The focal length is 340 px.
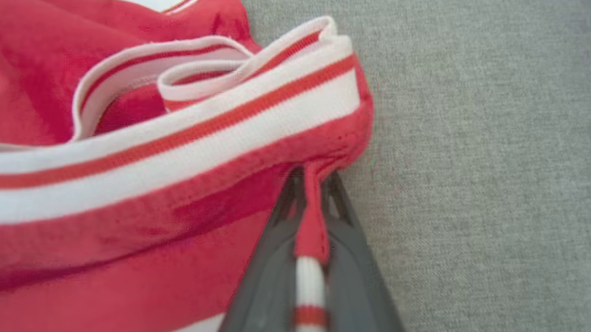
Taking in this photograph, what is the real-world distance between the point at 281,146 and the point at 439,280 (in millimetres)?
76

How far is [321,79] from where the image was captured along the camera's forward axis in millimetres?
95

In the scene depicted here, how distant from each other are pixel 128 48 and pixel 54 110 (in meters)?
0.036

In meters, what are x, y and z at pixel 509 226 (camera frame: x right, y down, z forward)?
(0.081, 0.023, 0.117)

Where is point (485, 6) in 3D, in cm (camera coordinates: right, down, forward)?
(8.9, -7.5, 14.6)

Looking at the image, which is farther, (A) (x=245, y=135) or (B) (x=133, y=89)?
(B) (x=133, y=89)

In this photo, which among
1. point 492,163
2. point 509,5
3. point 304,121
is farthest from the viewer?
point 509,5

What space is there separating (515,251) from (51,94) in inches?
7.20

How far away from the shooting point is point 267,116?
0.096 metres

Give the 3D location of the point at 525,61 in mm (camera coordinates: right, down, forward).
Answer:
(101, -46, 135)

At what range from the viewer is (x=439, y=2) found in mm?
149

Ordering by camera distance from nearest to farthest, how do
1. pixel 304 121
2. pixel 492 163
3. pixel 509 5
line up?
pixel 304 121
pixel 492 163
pixel 509 5

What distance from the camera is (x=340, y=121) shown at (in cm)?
9.3

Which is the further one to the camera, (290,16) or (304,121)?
(290,16)

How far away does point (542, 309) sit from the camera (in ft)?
0.356

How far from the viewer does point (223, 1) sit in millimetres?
150

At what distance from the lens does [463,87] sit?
13.5cm

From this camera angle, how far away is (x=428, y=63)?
0.140 metres

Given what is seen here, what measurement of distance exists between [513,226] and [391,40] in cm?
9.3

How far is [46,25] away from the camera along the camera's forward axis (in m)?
0.126

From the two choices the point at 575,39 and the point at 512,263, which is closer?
the point at 512,263

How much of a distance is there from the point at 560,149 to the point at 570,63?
0.140 feet

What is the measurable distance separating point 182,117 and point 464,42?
0.407 ft
